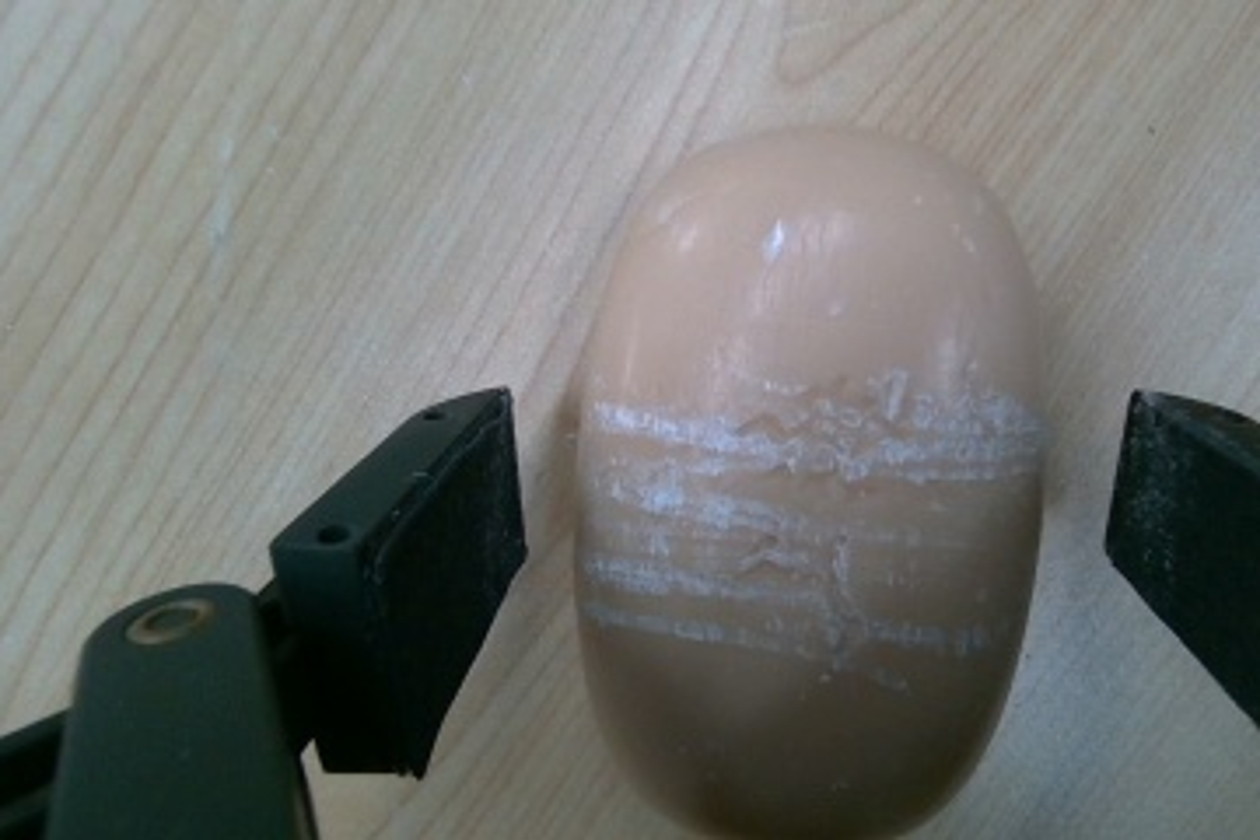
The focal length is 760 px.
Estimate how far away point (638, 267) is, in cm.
8.1
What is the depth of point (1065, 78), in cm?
10.9
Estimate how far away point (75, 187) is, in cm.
11.1
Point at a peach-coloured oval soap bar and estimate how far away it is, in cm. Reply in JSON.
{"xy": [813, 428], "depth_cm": 7.5}
